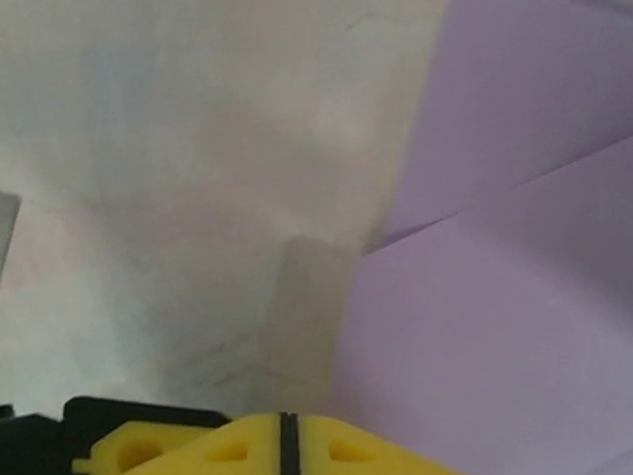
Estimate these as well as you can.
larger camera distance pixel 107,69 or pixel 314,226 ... pixel 107,69
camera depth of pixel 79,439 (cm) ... 14.3
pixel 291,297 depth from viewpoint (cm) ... 16.4
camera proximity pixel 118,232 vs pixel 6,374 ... pixel 118,232
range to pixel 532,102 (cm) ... 11.2
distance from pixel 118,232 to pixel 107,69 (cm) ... 5.1
